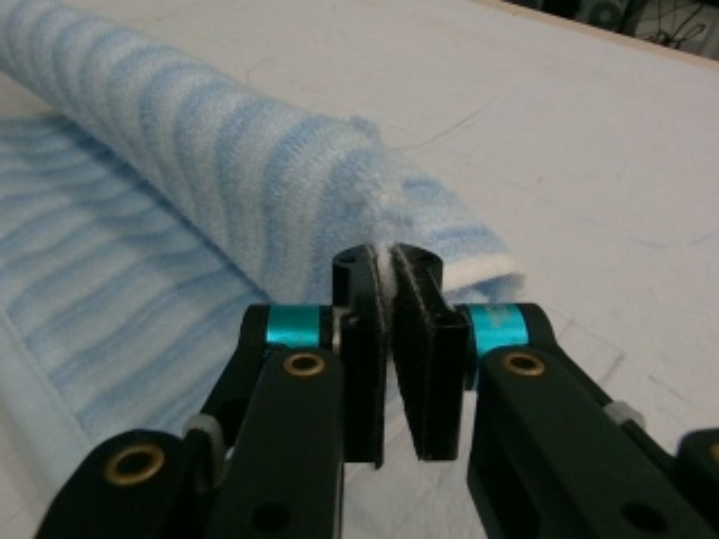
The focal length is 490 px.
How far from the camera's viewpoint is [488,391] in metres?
0.067

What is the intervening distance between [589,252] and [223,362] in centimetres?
15.7

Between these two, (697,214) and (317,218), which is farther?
(697,214)

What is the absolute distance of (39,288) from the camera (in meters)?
0.188

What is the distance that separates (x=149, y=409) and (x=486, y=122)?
230mm

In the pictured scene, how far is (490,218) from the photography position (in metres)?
0.226

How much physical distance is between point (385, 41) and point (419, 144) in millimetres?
139

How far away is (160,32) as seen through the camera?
1.207 ft

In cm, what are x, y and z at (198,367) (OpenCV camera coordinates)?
(-5.6, 3.4, 16.7)

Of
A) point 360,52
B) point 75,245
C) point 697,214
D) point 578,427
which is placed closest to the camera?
point 578,427

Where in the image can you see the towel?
(194, 147)

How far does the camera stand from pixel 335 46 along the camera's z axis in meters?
0.352

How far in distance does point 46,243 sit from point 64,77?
0.074 metres

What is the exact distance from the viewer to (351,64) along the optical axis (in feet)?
1.094

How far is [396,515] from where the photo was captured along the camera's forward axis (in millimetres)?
137

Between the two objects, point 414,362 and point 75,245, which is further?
point 75,245

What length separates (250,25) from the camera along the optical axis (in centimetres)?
37.7

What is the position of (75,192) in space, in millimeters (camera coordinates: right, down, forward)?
(-139, -38, 230)
